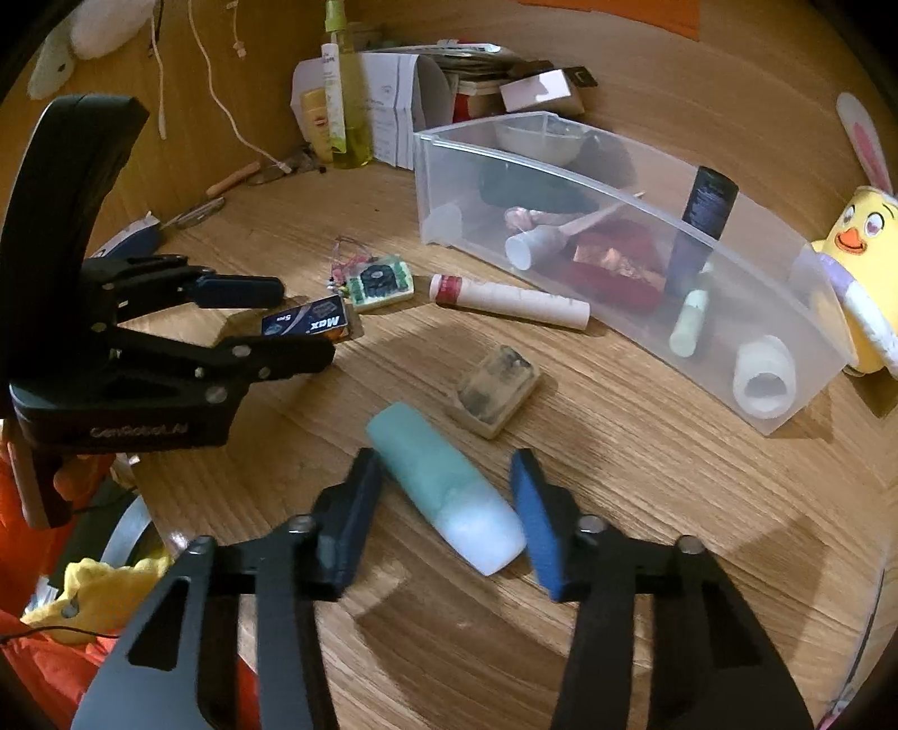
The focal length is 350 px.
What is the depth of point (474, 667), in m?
0.082
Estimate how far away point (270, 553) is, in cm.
6.2
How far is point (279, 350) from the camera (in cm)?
12.8
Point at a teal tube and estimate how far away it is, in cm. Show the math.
Position in the image: (444, 489)
Edge pixels: (419, 511), (471, 462)
Span in pixels = √((471 − 419)² + (511 − 462)²) = 71 px
True span ≈ 2.4 cm
Depth = focal length × true span / span in pixels = 350 × 2.4 / 71 = 11.8 cm
